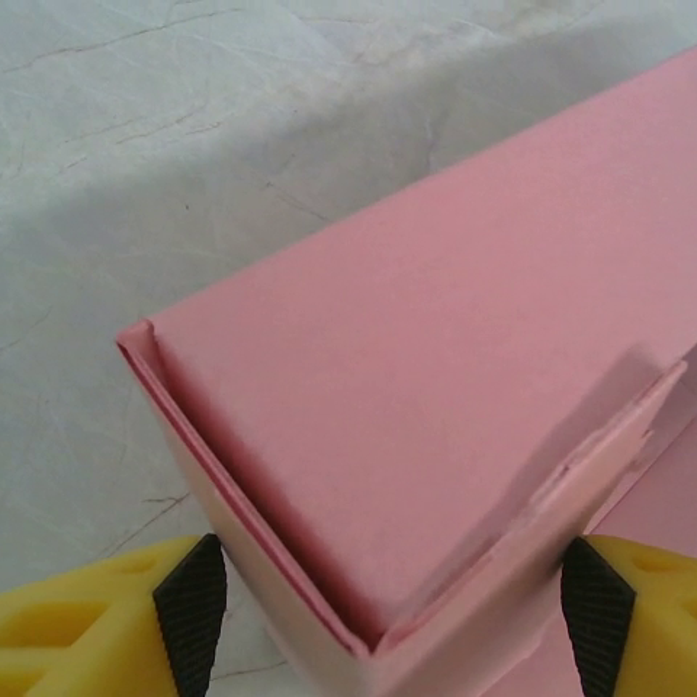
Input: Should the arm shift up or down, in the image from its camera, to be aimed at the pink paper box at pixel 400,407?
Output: up
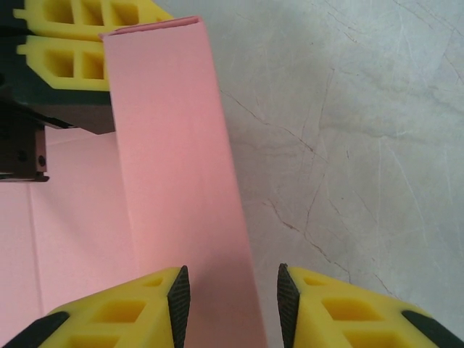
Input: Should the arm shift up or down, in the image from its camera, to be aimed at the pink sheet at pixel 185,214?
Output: up
